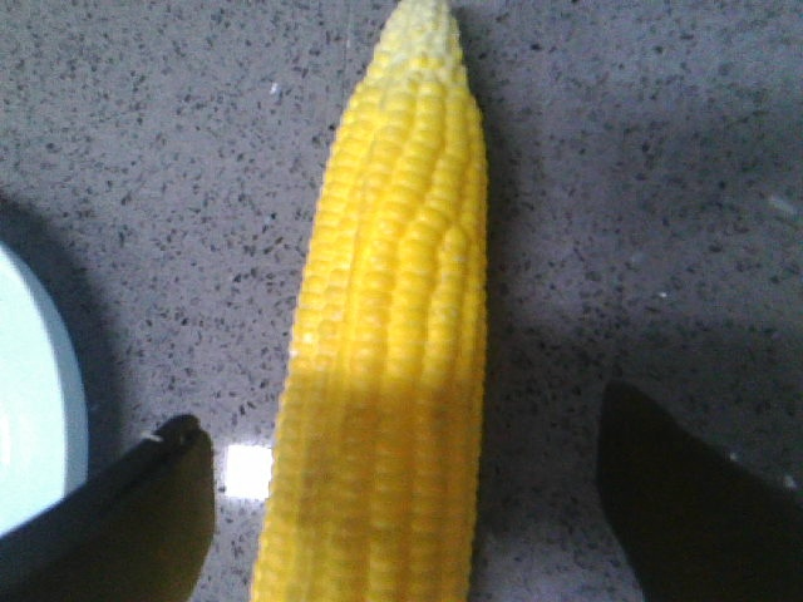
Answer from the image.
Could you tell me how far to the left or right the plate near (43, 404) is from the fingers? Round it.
left: 11 centimetres

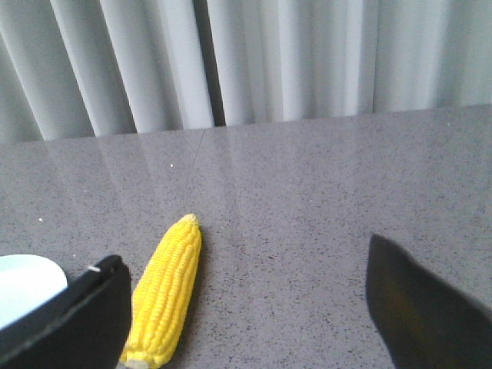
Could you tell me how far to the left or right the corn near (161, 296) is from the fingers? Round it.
left: 7 centimetres

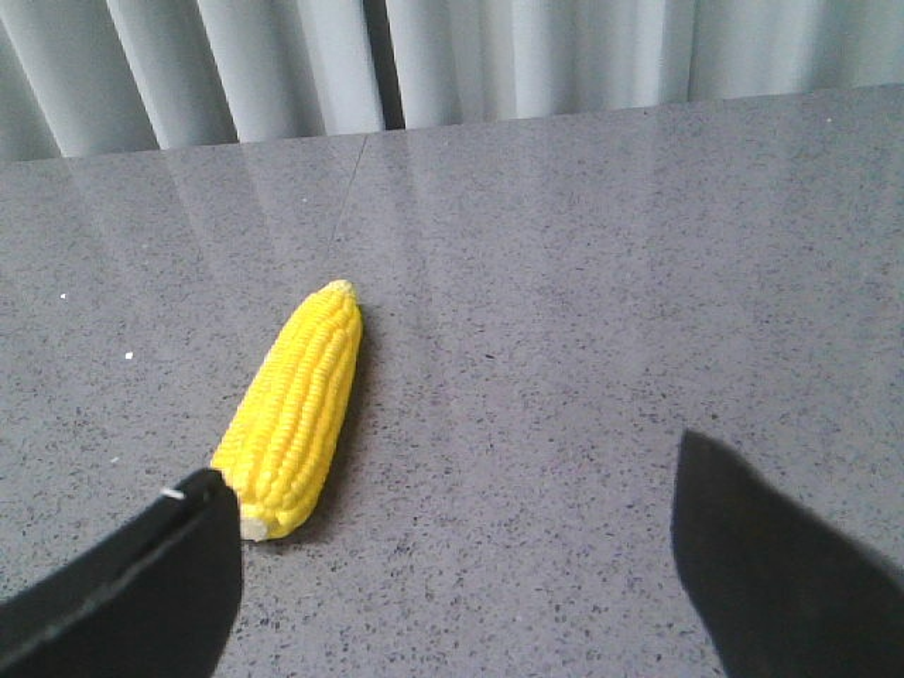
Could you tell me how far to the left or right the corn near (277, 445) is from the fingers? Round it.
left: 8 centimetres

